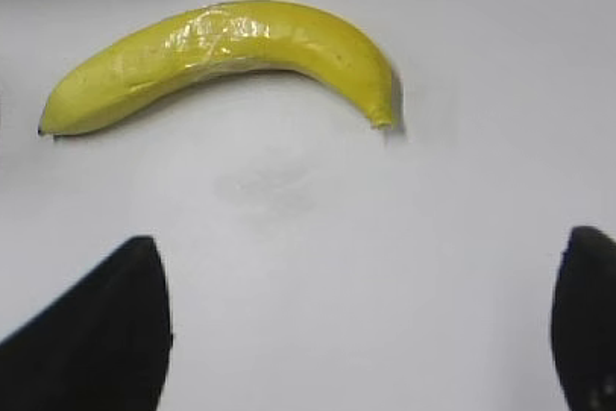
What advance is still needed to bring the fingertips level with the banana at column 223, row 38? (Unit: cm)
Around 25.7 centimetres.
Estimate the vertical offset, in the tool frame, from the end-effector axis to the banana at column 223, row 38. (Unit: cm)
3.3 centimetres down.
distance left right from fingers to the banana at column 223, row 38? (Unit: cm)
6.4 centimetres to the left.
